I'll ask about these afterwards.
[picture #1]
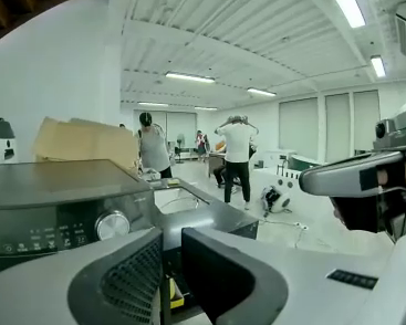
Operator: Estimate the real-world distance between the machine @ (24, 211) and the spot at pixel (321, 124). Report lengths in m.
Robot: Around 5.90 m.
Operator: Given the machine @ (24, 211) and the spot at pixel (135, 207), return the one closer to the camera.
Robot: I'd say the machine @ (24, 211).
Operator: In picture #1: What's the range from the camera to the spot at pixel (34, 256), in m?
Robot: About 0.18 m.
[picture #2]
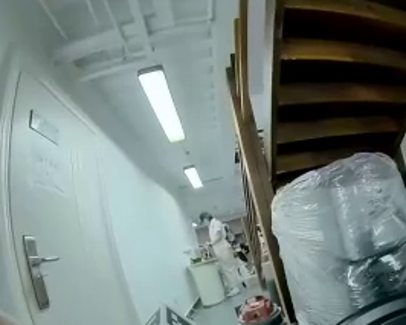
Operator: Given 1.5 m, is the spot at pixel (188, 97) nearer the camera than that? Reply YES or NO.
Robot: NO.
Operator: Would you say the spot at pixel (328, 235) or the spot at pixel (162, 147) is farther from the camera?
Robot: That would be the spot at pixel (162, 147).
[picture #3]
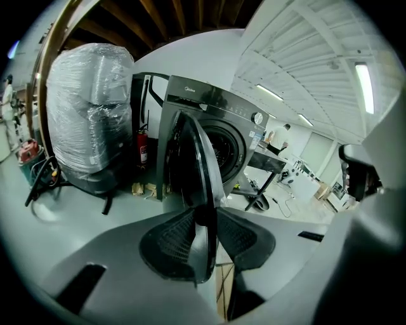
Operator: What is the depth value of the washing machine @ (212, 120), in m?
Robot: It's roughly 0.44 m from the lens.
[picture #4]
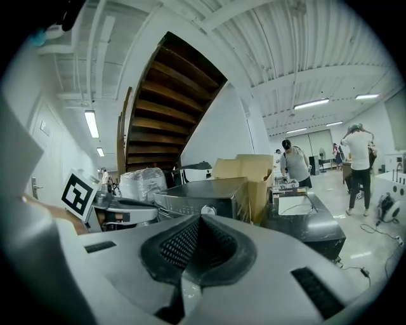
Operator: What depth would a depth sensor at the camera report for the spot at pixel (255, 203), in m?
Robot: About 0.77 m.
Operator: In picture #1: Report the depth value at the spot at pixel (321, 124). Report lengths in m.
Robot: Its depth is about 4.53 m.
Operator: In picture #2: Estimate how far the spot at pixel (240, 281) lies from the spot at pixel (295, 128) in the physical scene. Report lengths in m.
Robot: Roughly 3.05 m.
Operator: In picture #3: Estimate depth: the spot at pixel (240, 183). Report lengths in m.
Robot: Approximately 1.16 m.
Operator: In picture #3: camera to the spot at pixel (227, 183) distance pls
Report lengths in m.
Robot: Approximately 0.69 m.
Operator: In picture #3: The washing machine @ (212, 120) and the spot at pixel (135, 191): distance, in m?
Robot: Roughly 0.80 m in a straight line.
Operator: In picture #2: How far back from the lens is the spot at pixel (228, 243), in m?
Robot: I'd say 3.80 m.
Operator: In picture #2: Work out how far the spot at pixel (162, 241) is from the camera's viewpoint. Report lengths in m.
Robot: Looks like 3.05 m.
